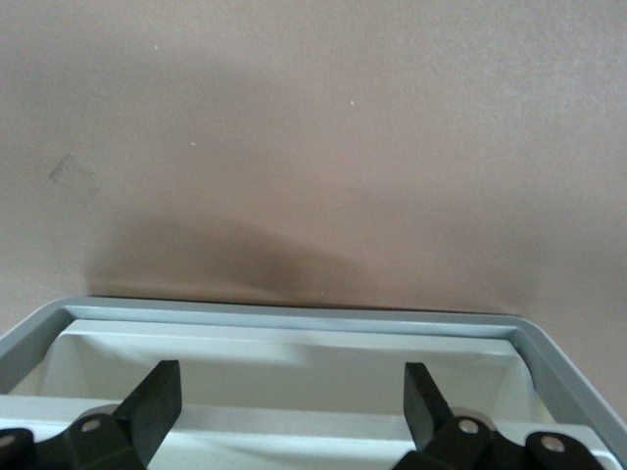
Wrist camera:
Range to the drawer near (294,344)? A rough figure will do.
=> Approximately 8 inches
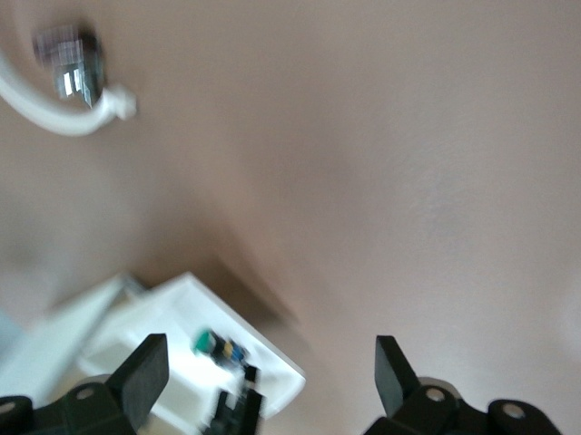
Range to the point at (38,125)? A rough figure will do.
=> Approximately 18 inches
